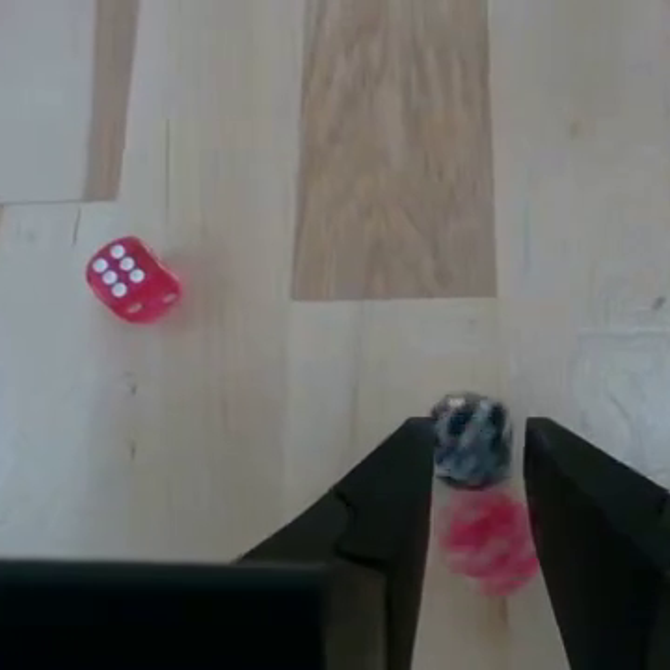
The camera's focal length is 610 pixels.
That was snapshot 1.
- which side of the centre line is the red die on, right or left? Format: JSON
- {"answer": "left"}
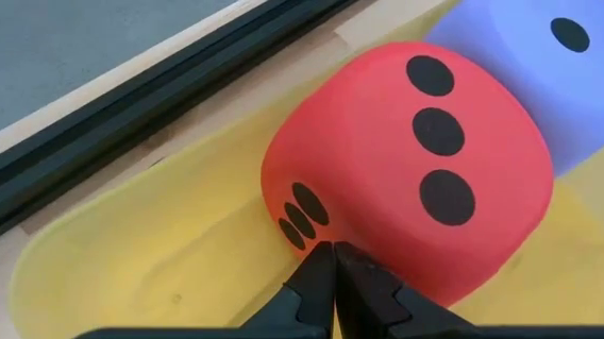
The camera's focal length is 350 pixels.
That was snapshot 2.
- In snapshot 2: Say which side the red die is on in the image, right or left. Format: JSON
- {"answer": "right"}
